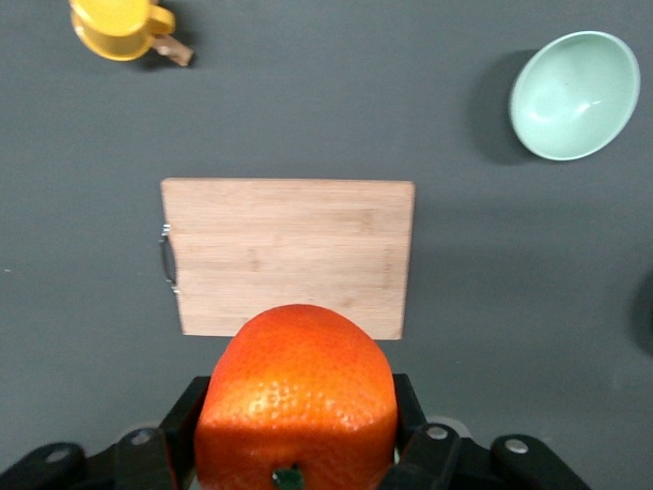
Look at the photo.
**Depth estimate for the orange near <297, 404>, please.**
4.2in.

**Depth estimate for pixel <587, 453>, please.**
27.8in.

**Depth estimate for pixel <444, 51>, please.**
19.5in.

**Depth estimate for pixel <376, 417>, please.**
4.5in.

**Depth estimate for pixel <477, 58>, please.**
19.5in.

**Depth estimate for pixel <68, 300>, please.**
24.7in.

